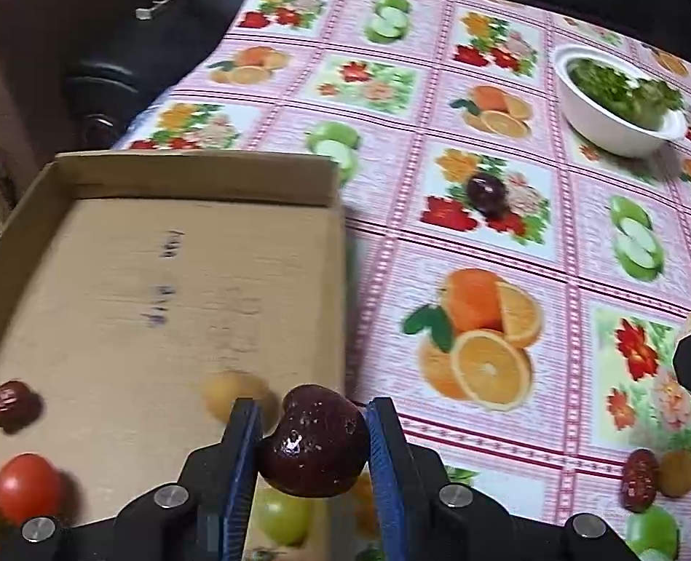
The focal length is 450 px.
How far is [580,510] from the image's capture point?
6.95 inches

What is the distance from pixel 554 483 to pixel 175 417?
0.19 m

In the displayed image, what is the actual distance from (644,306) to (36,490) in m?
0.36

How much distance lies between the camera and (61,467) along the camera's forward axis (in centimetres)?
17.0

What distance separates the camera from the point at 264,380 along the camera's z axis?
0.21 meters

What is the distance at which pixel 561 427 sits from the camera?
0.672 ft

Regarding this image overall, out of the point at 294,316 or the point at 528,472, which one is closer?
the point at 528,472

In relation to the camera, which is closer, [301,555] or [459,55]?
[301,555]

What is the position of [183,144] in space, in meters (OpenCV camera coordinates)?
(-0.129, -0.111, 0.336)

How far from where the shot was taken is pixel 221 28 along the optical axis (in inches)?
51.32

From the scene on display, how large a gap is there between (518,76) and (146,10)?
132.4 cm

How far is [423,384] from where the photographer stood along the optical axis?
0.22 metres

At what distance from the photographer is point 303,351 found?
0.22m

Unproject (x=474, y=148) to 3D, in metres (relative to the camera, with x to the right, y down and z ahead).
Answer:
(0.105, -0.106, 0.342)

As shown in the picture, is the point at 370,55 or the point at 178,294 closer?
the point at 178,294

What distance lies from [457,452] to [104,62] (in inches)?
51.45

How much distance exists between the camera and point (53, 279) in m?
0.24

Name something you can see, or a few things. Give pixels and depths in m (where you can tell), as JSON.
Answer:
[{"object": "green fruit", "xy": [284, 514], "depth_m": 0.157}, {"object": "cardboard tray", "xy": [196, 168], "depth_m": 0.273}, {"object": "small yellowish fruit", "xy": [681, 474]}, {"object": "fruit-print tablecloth", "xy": [553, 270], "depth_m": 0.270}, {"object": "red date", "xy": [11, 404], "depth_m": 0.171}, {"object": "dark red plum", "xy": [313, 444], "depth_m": 0.103}]
